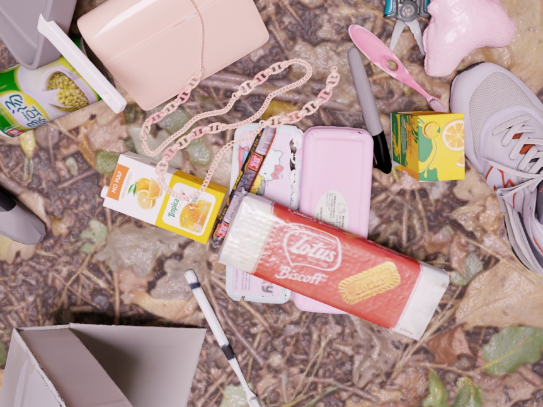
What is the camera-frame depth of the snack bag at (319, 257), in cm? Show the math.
Edges: (230, 224), (437, 307)
True size parallel to the image plane: about 22.6 cm
Apparent size = sqrt((437 - 230)^2 + (307 - 224)^2) = 223 px
Focal length: about 580 px
Depth = focal length * true size / apparent size = 580 * 22.6 / 223 = 58.8 cm
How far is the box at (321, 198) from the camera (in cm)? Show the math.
Edges: (339, 126), (279, 303)
True size parallel to the image plane: about 20.0 cm
Apparent size = sqrt((339 - 279)^2 + (303 - 126)^2) = 187 px
Depth = focal length * true size / apparent size = 580 * 20.0 / 187 = 62.0 cm
